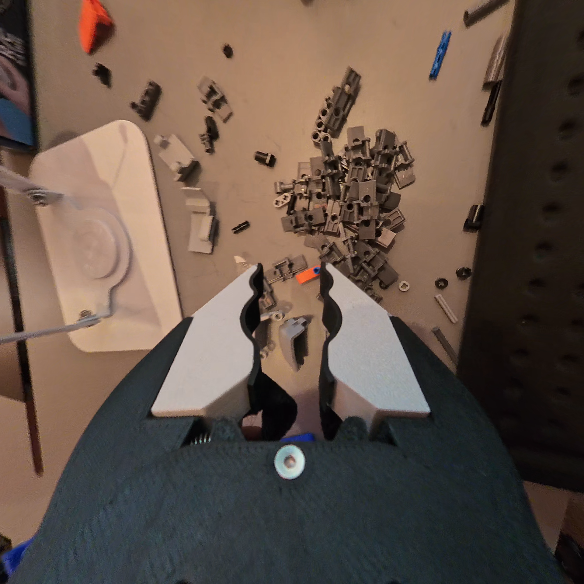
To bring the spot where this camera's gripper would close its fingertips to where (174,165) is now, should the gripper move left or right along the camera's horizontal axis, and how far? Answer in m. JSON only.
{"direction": "left", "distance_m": 0.098}

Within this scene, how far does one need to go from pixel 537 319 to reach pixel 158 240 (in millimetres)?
305

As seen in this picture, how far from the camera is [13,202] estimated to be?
0.30 m

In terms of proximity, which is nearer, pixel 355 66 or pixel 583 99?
pixel 583 99

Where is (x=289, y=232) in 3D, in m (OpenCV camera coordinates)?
(-0.002, -0.050, 0.208)

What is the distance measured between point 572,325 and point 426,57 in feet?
0.63

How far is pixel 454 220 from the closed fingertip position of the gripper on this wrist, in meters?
0.12

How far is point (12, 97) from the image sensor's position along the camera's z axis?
24.8 cm

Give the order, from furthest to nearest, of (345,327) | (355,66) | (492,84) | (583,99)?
(355,66), (492,84), (583,99), (345,327)

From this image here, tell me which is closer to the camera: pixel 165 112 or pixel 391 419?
pixel 391 419

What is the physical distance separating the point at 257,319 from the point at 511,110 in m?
0.19

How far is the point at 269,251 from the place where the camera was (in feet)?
0.71

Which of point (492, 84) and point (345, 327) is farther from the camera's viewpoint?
point (492, 84)

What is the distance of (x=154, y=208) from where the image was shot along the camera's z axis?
23.8cm

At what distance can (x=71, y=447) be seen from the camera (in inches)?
13.13

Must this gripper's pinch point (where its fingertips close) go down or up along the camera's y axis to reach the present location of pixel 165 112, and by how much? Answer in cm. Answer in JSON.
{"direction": "up", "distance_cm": 14.8}

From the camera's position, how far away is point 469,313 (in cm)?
17.4

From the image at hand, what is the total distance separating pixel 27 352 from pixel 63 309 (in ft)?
0.38

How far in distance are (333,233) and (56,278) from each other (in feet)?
1.07

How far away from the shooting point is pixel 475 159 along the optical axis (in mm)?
165

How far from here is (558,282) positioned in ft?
0.47

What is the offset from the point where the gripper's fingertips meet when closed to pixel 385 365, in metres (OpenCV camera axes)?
(0.028, 0.038, -0.078)

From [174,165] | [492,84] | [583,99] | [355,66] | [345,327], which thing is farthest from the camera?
[174,165]

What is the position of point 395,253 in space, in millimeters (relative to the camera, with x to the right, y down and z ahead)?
(79, -30, 187)

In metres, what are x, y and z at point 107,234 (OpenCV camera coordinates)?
(-0.188, -0.059, 0.249)

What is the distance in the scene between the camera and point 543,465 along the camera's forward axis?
161mm

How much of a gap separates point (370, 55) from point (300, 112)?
59 millimetres
